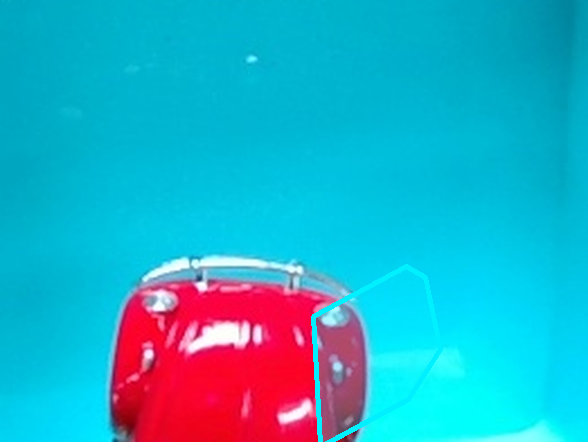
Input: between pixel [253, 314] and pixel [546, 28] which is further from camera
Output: Pixel [546, 28].
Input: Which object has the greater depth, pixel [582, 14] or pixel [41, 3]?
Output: Pixel [582, 14].
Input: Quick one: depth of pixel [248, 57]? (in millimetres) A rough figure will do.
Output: 240 millimetres.
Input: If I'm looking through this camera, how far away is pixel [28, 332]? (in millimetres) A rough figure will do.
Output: 251 millimetres.
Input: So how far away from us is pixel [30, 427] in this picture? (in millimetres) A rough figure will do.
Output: 261 millimetres.
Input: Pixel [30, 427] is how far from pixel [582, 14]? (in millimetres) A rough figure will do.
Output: 205 millimetres.
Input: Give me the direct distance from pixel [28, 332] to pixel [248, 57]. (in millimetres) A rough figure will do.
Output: 101 millimetres.
